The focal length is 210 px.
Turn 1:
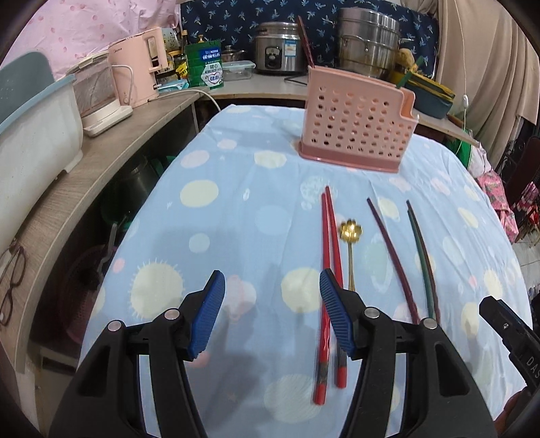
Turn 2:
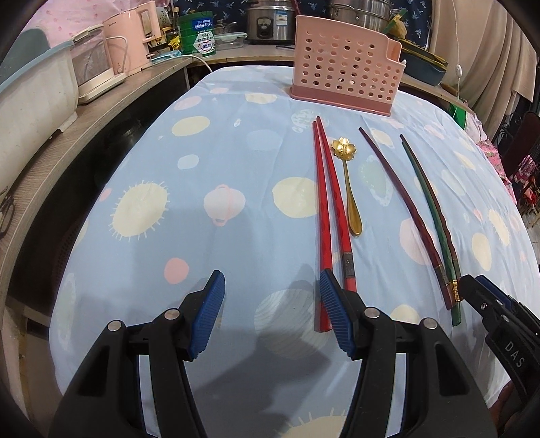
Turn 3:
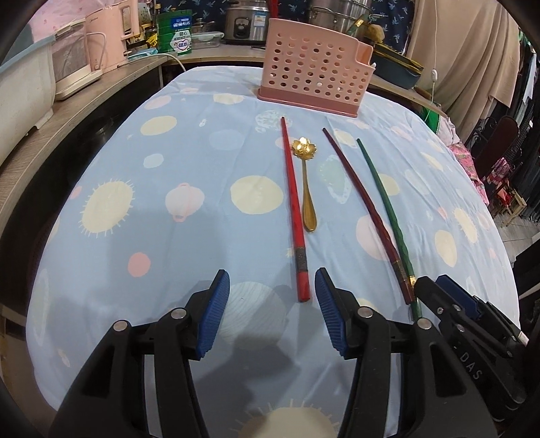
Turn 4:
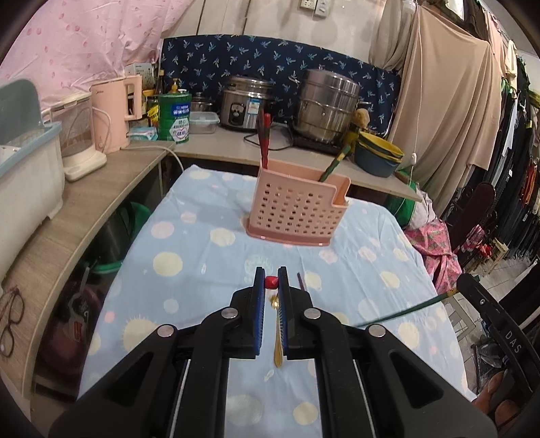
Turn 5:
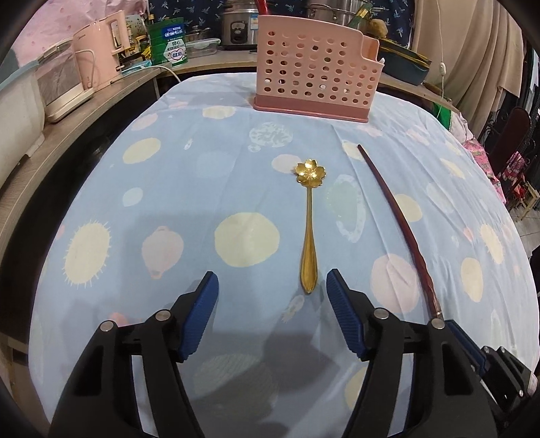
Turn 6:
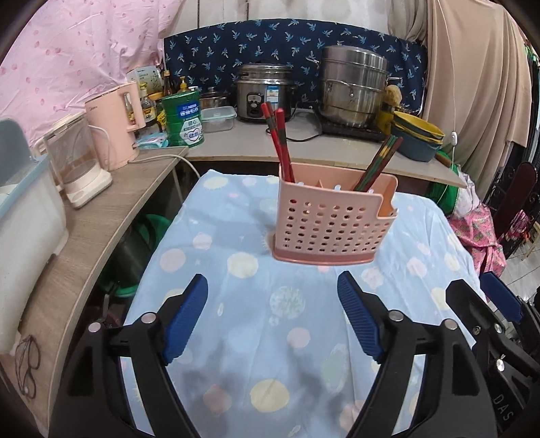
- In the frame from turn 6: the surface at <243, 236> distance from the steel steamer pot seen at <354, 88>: 25.1 inches.
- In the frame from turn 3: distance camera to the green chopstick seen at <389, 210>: 7.6 inches.
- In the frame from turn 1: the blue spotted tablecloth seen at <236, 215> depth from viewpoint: 9.5 inches.
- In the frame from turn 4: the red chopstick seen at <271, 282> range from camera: 4.9 inches.
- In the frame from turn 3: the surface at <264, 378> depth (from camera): 4.0 inches.
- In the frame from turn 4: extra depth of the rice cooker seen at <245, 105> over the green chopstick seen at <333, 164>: 16.9 inches.
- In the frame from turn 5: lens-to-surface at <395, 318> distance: 2.7 inches.
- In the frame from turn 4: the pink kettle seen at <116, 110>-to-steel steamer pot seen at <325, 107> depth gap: 11.7 inches.
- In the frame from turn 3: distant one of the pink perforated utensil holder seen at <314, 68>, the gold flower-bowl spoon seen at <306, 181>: The pink perforated utensil holder.
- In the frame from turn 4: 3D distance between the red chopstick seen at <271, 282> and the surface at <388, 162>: 34.1 inches.
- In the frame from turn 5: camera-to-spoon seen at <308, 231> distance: 6.1 inches.
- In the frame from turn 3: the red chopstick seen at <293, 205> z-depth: 7.0 inches.
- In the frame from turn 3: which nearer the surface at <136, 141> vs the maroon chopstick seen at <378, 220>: The maroon chopstick seen at <378, 220>.
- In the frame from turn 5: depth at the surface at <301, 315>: 4.6 inches.
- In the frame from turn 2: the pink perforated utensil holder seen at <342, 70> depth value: 9.8 inches.
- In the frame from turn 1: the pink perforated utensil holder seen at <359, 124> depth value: 10.4 inches.
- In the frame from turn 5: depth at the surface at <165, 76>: 18.7 inches.
